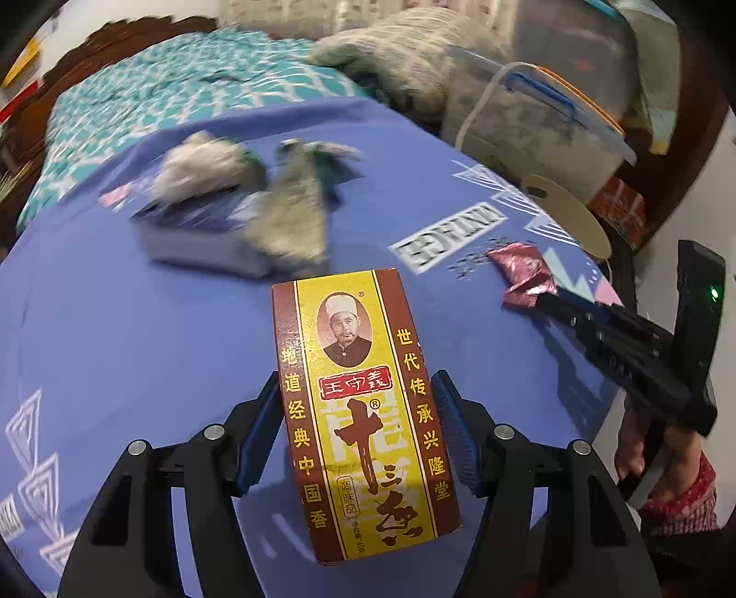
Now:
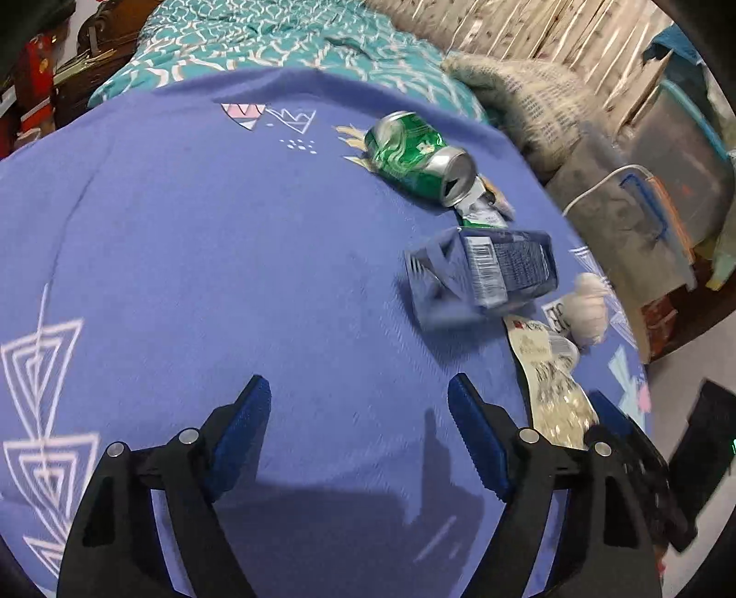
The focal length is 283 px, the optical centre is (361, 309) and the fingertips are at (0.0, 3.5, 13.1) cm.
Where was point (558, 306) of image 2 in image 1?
[423, 237]
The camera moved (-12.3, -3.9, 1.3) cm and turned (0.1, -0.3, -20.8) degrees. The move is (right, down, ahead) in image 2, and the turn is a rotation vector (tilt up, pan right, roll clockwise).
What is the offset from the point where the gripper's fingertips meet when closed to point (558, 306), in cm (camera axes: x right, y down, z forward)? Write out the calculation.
In image 1: (423, 237)
Lens distortion: too large to triangulate
Depth by eye ~ 23.4 cm
Right of the camera ~ 19.9 cm
Down from the camera ~ -0.3 cm
Offset = (right, down, depth) - fingertips = (19.9, -0.3, 23.4) - (0.0, 3.5, 13.1) = (19.9, -3.8, 10.3) cm
Between the fingers? no
